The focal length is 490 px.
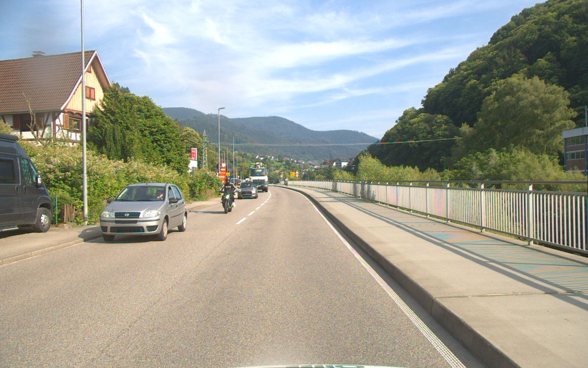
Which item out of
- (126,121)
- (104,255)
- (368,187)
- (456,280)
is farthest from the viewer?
(126,121)

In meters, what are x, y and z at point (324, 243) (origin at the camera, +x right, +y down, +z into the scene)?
(0.64, 1.45, 12.14)

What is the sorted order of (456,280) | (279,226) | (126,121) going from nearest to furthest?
(456,280) → (279,226) → (126,121)

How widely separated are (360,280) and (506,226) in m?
4.78

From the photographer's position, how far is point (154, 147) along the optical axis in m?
40.8

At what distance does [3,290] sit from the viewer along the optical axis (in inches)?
277

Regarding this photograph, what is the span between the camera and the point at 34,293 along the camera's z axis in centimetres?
693

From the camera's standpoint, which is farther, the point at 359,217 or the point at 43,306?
the point at 359,217

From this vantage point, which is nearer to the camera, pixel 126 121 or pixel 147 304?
pixel 147 304

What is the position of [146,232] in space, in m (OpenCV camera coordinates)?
(-4.05, 1.30, 13.13)

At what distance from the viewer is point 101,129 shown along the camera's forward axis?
38430 millimetres

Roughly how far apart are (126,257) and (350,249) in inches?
187

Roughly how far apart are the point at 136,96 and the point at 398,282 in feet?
132

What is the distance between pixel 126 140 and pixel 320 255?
31495 mm

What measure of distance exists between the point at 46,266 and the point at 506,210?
9.39 meters

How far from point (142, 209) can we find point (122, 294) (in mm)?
6591

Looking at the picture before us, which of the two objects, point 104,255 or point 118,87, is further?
point 118,87

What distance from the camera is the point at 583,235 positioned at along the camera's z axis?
7.96 meters

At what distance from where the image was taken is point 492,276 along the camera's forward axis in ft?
22.5

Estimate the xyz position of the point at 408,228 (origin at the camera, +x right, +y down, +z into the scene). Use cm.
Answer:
(291, 120, 1308)

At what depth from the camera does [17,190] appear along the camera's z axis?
1248cm

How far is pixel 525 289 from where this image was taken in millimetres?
5944

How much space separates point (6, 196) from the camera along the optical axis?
11.9 m
